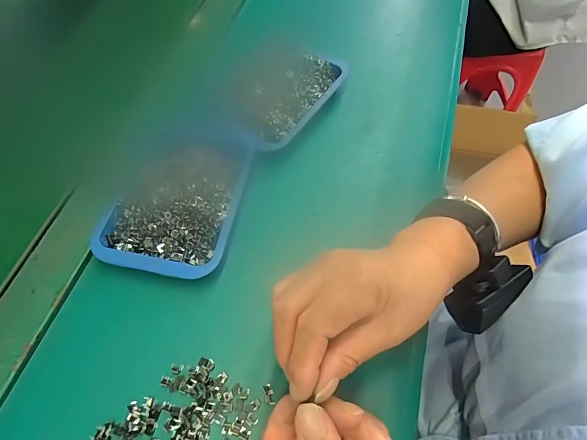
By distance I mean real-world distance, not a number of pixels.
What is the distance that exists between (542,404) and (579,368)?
0.036m

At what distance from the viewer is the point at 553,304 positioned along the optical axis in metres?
0.236

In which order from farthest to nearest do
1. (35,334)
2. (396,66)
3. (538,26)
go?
(538,26), (396,66), (35,334)

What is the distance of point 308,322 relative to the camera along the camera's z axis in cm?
18.9

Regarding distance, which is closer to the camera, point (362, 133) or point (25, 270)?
point (25, 270)

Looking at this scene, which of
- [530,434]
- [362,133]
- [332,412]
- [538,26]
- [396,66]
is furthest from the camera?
[538,26]

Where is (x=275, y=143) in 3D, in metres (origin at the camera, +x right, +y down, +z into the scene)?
(-0.018, -0.078, 0.368)

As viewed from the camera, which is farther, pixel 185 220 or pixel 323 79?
pixel 323 79

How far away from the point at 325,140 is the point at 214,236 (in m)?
0.159

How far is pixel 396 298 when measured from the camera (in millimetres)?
204

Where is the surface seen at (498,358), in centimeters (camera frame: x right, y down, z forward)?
(15.4, 10.4, 27.3)

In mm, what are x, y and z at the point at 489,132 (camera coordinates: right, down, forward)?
(556, -248, 1030)

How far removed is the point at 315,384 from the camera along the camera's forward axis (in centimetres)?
19.1

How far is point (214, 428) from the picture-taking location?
263 mm

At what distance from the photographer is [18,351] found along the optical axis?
0.286 m

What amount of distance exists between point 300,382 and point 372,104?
0.326 metres

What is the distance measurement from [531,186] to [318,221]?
17.9 cm

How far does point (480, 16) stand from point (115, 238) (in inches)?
37.96

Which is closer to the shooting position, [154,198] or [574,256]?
[574,256]

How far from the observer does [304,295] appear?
20.0 centimetres

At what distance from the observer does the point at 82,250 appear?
329 millimetres

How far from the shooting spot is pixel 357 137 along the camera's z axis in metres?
0.394

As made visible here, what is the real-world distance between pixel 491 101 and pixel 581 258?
139.9 centimetres
